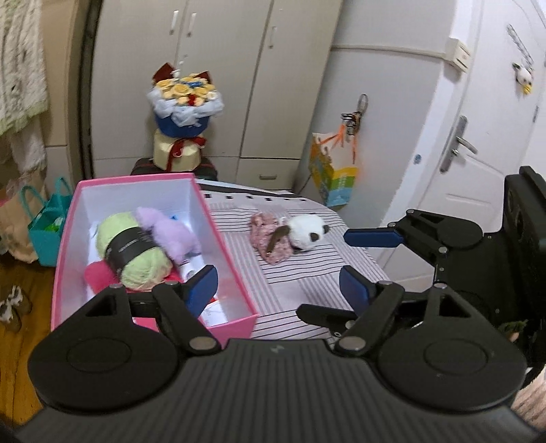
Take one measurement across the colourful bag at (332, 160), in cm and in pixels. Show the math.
True size ~ 29.5 cm
Endpoints: (331, 132), (335, 206)
Size in pixels = sqrt((335 - 331)**2 + (206 - 132)**2) = 74 px
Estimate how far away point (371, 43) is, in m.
0.840
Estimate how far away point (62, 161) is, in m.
0.904
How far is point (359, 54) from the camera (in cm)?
91.8
